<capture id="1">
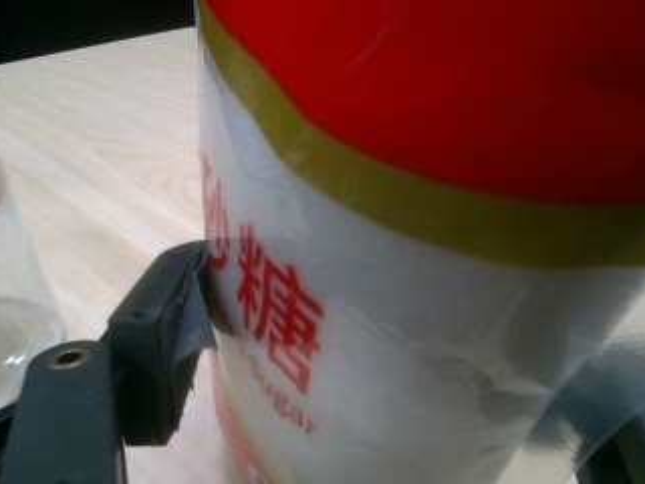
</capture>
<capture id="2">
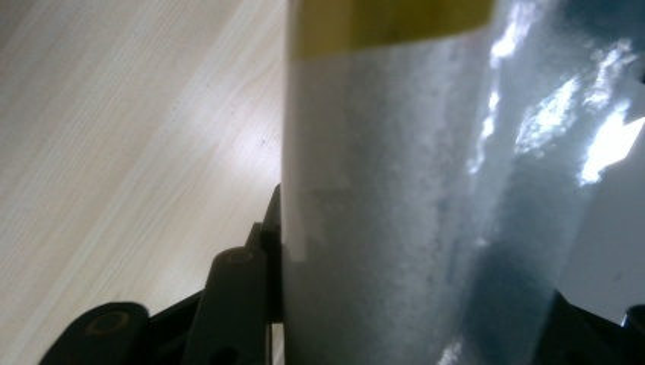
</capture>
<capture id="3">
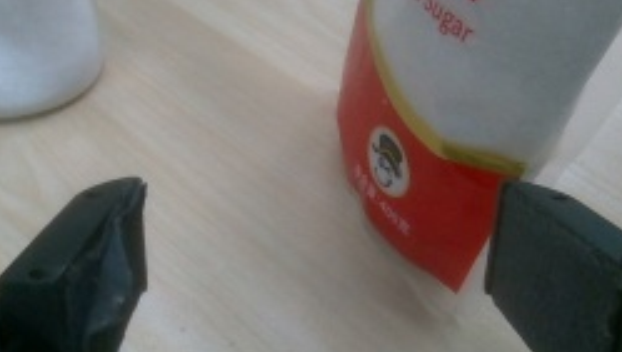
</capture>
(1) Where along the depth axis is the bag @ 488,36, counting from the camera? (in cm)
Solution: 13 cm
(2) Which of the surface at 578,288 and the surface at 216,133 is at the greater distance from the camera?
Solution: the surface at 216,133
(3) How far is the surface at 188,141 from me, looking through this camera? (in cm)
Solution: 22 cm
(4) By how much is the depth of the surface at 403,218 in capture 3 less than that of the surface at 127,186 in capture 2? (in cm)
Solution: 4 cm
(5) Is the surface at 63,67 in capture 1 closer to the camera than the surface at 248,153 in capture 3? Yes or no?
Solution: no
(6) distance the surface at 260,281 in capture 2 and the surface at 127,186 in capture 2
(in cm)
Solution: 19 cm
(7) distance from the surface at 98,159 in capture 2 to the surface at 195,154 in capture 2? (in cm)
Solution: 8 cm
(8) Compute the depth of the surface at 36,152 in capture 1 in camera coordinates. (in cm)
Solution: 32 cm
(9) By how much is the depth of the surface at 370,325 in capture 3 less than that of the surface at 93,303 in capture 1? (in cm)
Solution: 3 cm
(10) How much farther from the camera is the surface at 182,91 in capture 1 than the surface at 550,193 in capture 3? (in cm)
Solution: 34 cm
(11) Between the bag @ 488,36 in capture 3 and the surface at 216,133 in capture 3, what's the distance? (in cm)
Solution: 13 cm
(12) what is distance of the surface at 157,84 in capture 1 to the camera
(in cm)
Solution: 45 cm
